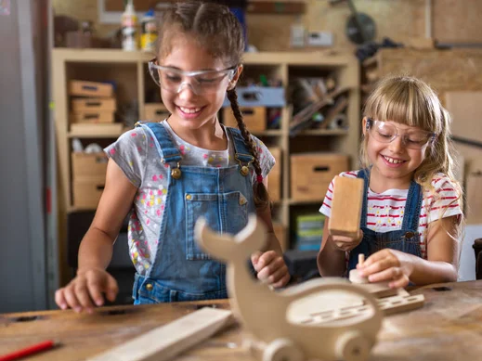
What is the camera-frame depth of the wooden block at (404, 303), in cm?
107.9
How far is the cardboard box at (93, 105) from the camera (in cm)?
374.4
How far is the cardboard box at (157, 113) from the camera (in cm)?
378.1
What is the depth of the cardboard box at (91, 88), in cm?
372.5
